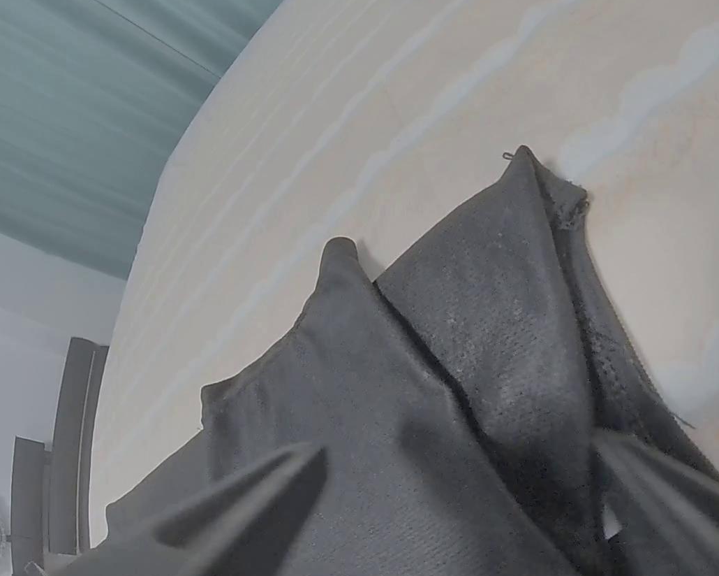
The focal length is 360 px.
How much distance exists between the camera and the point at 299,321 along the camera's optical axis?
17.8cm

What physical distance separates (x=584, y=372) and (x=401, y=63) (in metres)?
0.20

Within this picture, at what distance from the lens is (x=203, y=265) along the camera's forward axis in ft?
1.20

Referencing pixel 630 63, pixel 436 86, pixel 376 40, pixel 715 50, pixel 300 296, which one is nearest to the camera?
pixel 715 50

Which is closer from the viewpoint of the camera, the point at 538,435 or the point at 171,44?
the point at 538,435

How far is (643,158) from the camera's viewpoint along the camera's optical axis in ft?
0.26

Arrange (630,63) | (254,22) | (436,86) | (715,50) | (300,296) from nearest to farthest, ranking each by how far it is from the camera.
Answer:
(715,50), (630,63), (436,86), (300,296), (254,22)

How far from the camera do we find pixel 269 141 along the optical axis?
338 millimetres

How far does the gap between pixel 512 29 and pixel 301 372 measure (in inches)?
7.49

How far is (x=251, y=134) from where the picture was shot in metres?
0.41

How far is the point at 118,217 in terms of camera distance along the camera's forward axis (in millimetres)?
1977

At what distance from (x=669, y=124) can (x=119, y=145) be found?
206.3 centimetres

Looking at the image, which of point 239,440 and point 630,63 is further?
point 239,440

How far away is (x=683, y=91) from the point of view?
73 millimetres

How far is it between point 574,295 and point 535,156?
0.181ft

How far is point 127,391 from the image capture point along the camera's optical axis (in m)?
0.54

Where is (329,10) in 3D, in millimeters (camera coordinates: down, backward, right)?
(-360, -406, -57)

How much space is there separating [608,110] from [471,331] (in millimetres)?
87

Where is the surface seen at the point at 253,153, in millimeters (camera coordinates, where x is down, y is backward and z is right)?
(-137, -367, -114)

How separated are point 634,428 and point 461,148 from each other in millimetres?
119

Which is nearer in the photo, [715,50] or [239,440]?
[715,50]

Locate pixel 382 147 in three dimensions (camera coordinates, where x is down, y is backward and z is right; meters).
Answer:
(-0.073, -0.182, 0.010)

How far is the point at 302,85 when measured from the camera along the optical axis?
333 mm
